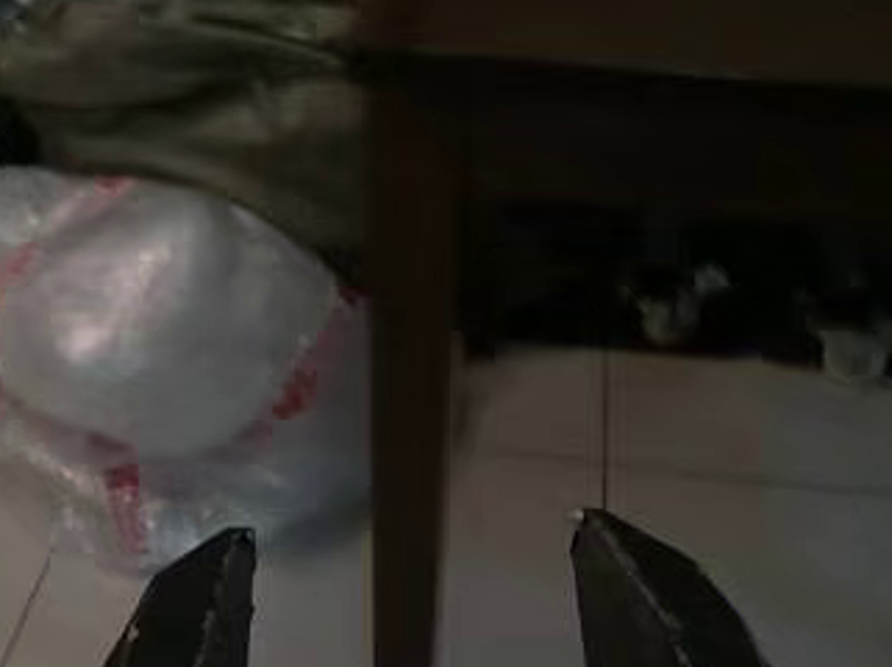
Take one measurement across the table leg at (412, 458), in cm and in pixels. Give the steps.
True span ≈ 4.1 cm
Edges: (374, 458), (447, 459)
Span in pixels = √((447 − 374)² + (459 − 458)²) = 73 px
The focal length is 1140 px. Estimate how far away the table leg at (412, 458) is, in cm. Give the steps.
Distance from the camera = focal length × true span / span in pixels = 1140 × 4.1 / 73 = 64.0 cm
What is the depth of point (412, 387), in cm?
59.6
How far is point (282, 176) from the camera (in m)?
0.98
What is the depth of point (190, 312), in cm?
96.1
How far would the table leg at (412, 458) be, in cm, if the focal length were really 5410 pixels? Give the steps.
Distance from the camera = focal length × true span / span in pixels = 5410 × 4.1 / 73 = 303.8 cm
